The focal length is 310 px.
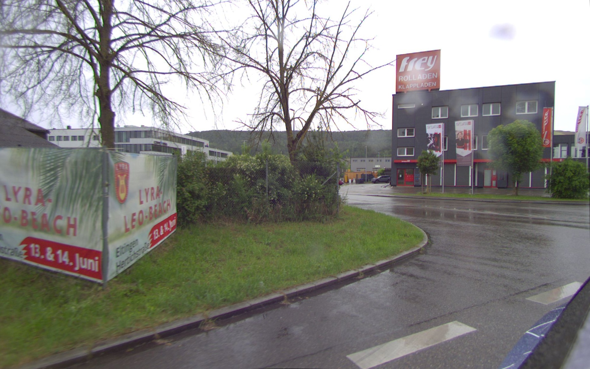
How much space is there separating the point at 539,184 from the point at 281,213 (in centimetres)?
3846

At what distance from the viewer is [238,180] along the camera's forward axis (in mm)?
9309

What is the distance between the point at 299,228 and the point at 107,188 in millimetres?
5715

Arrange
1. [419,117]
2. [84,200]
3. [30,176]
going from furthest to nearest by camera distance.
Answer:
[419,117], [30,176], [84,200]

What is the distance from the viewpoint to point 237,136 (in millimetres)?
14420

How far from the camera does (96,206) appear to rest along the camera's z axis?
4.06 m

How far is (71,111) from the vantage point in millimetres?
9857

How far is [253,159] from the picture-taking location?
36.2 ft

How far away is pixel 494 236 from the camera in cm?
855

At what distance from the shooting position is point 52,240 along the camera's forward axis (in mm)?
4468

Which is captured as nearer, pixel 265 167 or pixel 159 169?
pixel 159 169

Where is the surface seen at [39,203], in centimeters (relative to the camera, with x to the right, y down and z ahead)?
(-375, 32, 455)

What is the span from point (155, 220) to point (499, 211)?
15.7 m

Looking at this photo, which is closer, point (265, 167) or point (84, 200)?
point (84, 200)

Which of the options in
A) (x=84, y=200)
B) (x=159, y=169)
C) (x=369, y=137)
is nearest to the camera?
(x=84, y=200)

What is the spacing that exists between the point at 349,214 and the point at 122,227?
890cm

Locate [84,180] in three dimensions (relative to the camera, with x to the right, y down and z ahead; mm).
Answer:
(-2828, -7, 4170)

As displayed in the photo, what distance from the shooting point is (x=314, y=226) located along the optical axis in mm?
9104

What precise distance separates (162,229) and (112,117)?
5.02 meters

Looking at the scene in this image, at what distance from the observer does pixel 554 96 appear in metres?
34.9

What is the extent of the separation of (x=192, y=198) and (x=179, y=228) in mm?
887

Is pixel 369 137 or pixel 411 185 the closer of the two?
pixel 369 137

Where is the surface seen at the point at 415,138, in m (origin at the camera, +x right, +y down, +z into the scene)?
(16.55, -5.43, 40.41)
